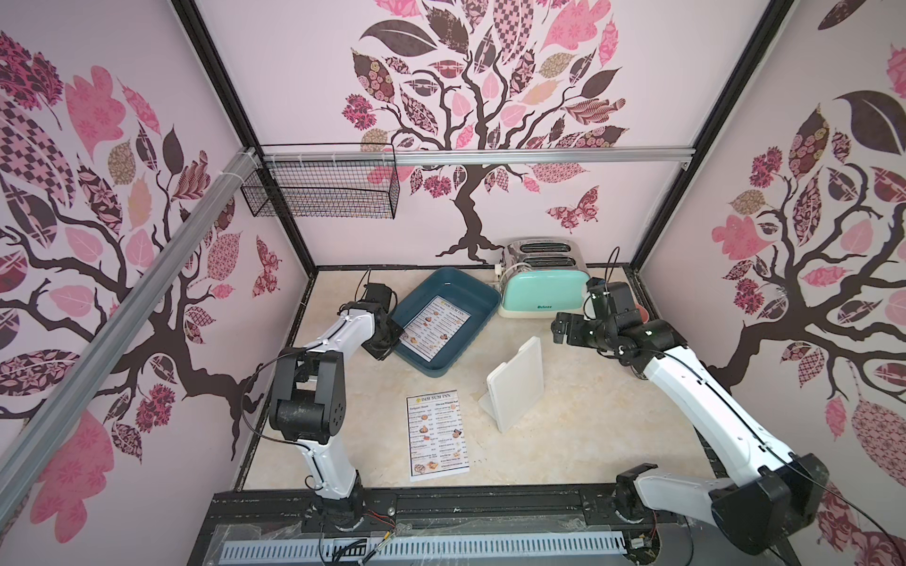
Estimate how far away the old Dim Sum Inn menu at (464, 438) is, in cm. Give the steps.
Real size ≈ 18.1 cm
Edges: (459, 400), (469, 476)
Apparent size = √((469 - 459)² + (476 - 400)²) = 77 px
Focal length ≈ 340 px
Distance from the camera = focal length × real size / apparent size = 340 × 18.1 / 77 = 79.9 cm
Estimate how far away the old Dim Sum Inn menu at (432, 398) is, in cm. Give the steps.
Real size ≈ 14.3 cm
Edges: (406, 395), (459, 400)
Apparent size = √((459 - 406)² + (400 - 395)²) = 53 px
Distance from the camera = focal length × real size / apparent size = 340 × 14.3 / 53 = 91.7 cm
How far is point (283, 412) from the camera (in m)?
0.495
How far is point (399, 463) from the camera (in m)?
0.822
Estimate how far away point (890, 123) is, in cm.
53.9
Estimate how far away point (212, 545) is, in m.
0.710
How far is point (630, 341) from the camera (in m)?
0.541
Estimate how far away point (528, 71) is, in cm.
80.7
